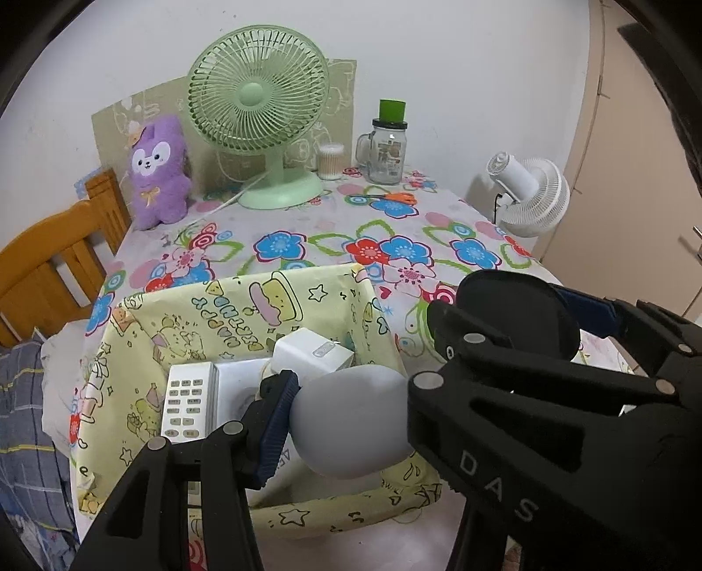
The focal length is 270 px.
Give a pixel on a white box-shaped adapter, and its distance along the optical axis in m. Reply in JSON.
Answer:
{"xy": [313, 350], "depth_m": 0.175}

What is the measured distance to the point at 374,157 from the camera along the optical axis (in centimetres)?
49.2

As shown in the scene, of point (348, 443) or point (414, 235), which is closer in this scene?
point (348, 443)

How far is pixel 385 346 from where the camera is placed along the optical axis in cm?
14.1

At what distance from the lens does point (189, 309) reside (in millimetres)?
167

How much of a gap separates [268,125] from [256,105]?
39 millimetres

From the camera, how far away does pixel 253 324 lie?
191 mm

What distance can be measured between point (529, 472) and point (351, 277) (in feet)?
0.53

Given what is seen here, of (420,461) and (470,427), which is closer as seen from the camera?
(470,427)

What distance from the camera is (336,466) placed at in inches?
3.27

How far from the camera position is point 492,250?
38.2 centimetres

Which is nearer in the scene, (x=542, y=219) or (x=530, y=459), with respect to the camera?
(x=530, y=459)

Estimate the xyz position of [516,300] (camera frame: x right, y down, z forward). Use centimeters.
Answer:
(8.1, -0.3, 11.6)

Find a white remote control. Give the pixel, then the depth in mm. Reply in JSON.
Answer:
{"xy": [187, 402], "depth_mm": 172}

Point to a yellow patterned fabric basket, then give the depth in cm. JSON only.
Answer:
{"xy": [245, 307], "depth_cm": 18.0}

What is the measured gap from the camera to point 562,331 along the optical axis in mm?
103

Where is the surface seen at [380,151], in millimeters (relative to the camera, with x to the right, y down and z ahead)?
(54, -313, 479)

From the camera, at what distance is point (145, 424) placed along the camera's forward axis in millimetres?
141

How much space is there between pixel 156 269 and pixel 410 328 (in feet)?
1.19

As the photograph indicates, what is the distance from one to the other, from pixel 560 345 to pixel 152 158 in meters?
0.60
